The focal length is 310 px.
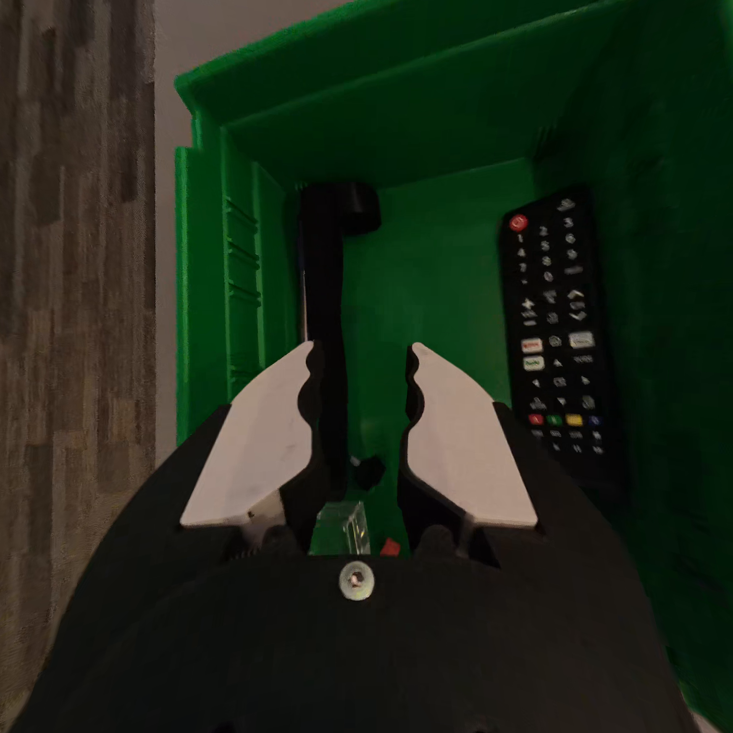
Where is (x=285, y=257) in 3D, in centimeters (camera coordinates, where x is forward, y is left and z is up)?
(21.7, 5.7, 7.7)

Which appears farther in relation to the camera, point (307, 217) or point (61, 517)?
point (61, 517)

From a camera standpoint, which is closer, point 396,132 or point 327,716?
point 327,716

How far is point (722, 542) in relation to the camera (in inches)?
4.26

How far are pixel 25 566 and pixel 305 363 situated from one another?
2.072 meters

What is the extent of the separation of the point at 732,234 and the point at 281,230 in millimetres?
218

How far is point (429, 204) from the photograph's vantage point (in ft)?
0.705

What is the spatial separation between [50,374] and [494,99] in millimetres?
1893

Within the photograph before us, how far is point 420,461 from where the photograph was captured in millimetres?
75

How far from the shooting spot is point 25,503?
1346mm

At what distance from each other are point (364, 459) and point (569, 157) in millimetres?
226

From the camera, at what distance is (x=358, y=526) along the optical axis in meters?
0.198

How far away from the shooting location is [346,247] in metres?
0.229

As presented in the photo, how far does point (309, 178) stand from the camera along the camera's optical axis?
0.211 metres

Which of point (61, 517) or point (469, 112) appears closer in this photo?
point (469, 112)

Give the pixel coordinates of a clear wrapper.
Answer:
(349, 527)

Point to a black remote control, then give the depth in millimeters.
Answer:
[555,329], 169 millimeters

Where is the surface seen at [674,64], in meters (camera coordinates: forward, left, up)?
(0.112, -0.112, 0.110)

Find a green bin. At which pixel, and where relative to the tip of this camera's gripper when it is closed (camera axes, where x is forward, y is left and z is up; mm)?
(436, 119), offset (28, -40, 130)

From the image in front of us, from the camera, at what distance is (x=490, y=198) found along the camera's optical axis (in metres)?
0.205
